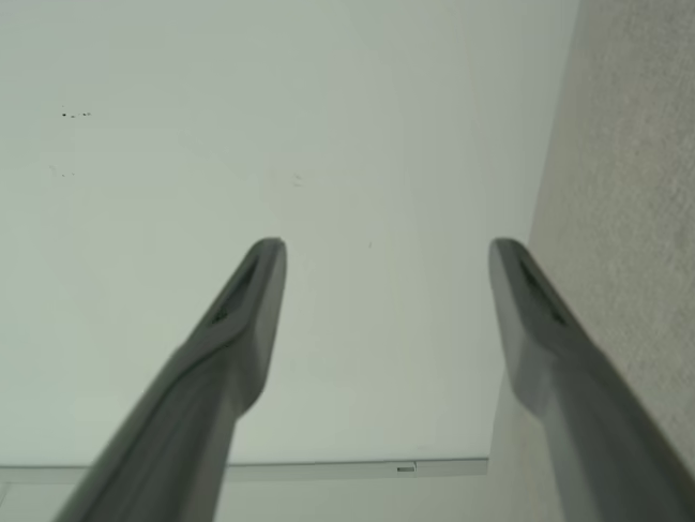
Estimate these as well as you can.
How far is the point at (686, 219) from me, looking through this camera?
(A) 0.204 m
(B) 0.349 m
A
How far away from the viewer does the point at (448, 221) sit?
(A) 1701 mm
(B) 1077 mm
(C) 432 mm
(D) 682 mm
D
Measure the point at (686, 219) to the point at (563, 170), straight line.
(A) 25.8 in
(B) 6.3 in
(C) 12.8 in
B
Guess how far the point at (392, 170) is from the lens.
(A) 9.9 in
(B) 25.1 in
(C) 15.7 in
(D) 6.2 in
B
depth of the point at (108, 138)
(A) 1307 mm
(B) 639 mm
B
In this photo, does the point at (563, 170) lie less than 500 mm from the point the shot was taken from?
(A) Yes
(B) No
A
